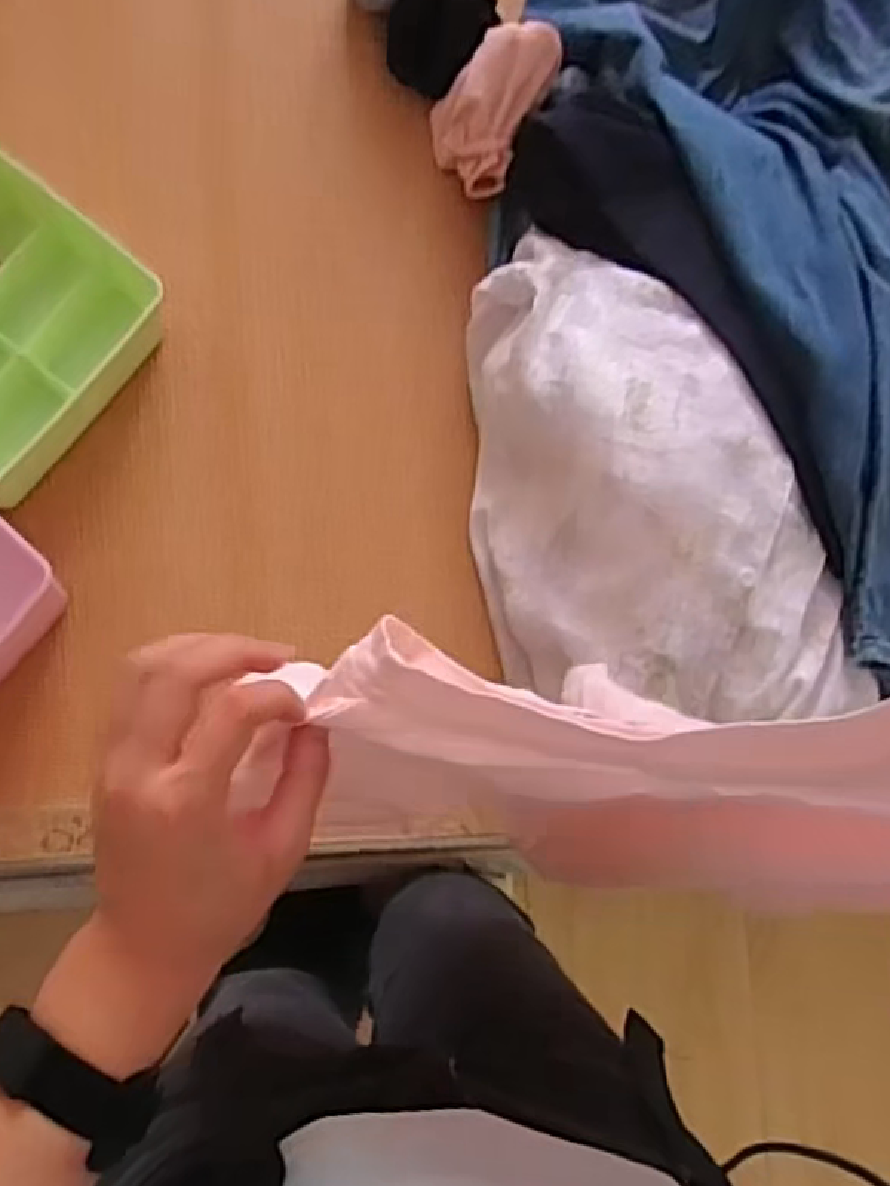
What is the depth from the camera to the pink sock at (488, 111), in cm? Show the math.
Opposite edges: (548, 24), (463, 194)
Actual size across the line of sight ≈ 16.7 cm
Size in the image = √((548 − 463)² + (194 − 24)²) = 190 px
Focal length ≈ 980 px
Depth = focal length × actual size ÷ size in the image = 980 × 16.7 ÷ 190 = 86.1 cm
